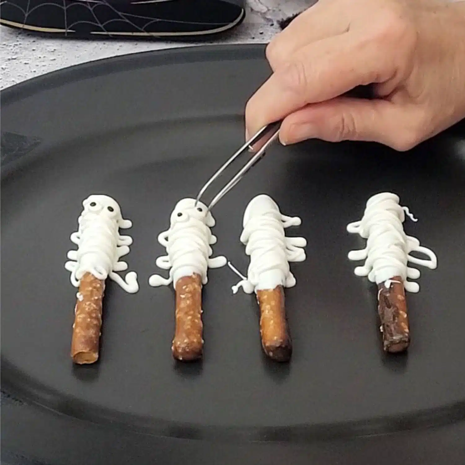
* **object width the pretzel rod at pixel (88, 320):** 1.2 cm
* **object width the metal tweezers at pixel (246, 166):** 1.1 cm
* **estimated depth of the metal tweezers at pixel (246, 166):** 60.8 cm
